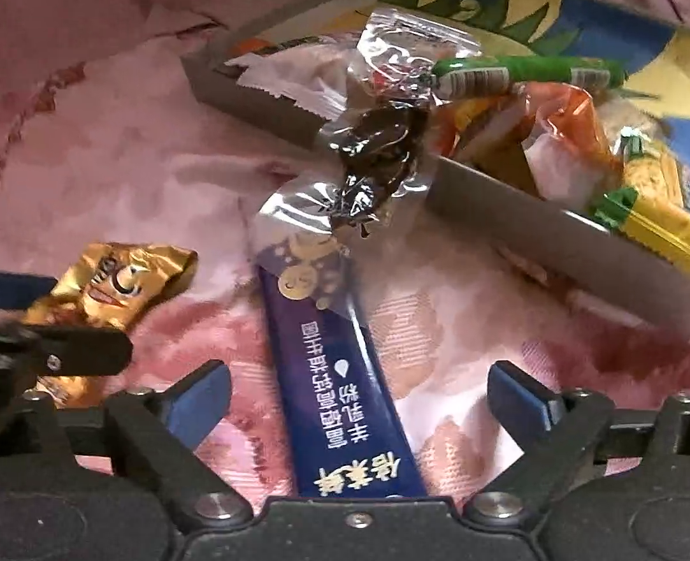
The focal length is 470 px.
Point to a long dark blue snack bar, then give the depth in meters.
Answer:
[338,363], 0.169 meters

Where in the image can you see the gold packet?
[125,286]

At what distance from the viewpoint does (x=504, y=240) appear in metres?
0.189

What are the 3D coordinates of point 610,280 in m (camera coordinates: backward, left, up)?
(-0.159, -0.099, -0.001)

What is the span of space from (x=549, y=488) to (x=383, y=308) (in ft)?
0.433

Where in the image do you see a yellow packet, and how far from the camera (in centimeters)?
[673, 222], 11.8 centimeters

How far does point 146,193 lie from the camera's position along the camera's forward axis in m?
0.252

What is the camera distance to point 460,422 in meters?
0.159

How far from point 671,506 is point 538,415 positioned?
2.02 inches

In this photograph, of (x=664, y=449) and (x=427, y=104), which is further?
(x=427, y=104)

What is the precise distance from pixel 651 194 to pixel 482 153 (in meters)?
0.069

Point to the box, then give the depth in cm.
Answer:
[577,254], 16.3 cm

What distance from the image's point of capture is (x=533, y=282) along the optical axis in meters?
0.186

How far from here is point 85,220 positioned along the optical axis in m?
0.250

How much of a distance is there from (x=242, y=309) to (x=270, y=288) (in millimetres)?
18

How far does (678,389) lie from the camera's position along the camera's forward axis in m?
0.150

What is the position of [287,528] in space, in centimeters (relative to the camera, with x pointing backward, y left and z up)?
(-5.5, 0.8, -3.2)

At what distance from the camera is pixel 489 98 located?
0.179 m

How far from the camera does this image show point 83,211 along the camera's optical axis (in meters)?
0.255

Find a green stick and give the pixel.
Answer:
(526, 76)

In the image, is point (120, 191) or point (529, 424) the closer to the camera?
point (529, 424)

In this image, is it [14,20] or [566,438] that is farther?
[14,20]
